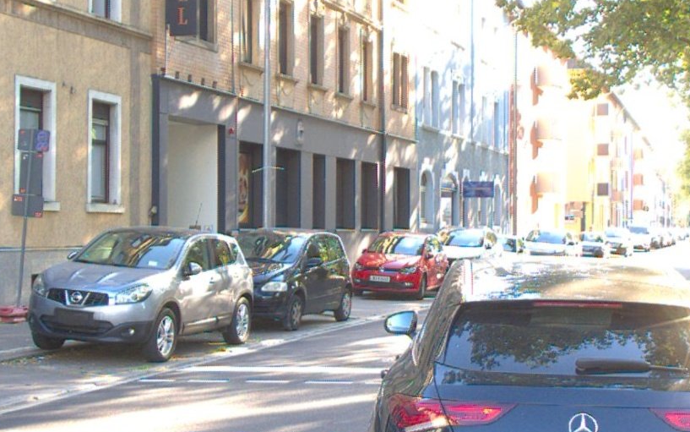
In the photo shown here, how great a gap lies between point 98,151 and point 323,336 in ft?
23.0

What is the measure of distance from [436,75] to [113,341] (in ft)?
118

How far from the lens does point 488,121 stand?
61051 millimetres

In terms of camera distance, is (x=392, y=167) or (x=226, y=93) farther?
(x=392, y=167)

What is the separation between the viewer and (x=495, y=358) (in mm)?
5328

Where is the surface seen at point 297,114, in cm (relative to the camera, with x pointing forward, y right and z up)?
(3572, -124, 253)

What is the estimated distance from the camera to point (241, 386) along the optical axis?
14.3 m

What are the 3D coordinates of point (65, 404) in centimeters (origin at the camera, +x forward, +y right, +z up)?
(1334, -274, -176)

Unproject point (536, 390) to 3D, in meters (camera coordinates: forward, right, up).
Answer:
(5.26, 0.74, -0.64)

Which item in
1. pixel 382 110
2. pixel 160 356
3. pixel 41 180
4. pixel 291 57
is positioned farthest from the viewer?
pixel 382 110

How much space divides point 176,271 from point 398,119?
2817 cm

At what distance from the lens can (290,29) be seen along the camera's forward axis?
1402 inches

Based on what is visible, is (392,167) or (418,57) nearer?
(392,167)

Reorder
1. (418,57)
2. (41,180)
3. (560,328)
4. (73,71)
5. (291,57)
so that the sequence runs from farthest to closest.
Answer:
(418,57)
(291,57)
(73,71)
(41,180)
(560,328)

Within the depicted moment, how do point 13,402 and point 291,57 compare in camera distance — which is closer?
point 13,402

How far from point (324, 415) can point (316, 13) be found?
2647cm

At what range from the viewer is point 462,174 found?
5556cm

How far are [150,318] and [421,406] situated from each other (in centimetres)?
1184

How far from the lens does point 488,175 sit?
61.1 m

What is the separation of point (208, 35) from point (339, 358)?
14.4 m

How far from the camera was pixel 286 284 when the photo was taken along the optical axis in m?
21.8

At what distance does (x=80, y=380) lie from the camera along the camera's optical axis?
15169mm

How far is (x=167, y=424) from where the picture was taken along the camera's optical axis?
11513 mm
